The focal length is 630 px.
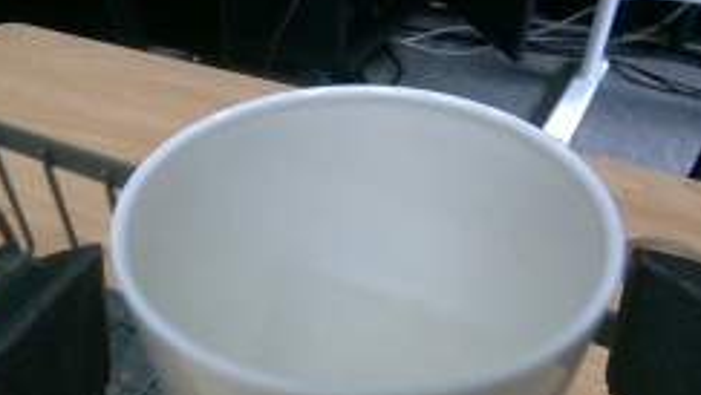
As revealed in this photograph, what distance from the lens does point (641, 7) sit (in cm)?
194.3

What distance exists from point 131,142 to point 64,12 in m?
1.203

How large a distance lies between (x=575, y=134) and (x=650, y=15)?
614 mm

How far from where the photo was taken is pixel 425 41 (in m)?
2.024

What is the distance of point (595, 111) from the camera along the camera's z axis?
167.4 centimetres

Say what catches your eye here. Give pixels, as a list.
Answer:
- white paper cup (364, 341)

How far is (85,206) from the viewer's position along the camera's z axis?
1.148 feet

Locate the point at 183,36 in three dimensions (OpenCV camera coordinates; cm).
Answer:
(-38.1, -36.4, 142.6)

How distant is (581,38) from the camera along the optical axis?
6.372ft

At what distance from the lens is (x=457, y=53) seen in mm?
1960

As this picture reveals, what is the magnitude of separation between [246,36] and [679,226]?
1.200 m

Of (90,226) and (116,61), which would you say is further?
(116,61)

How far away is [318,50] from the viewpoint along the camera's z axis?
1562 mm

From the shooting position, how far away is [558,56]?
1.943 m

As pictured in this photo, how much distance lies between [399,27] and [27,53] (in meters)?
1.688

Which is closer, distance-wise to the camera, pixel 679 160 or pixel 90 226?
pixel 90 226

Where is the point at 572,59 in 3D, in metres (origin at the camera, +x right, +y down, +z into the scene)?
(0.638, -0.396, 1.919)
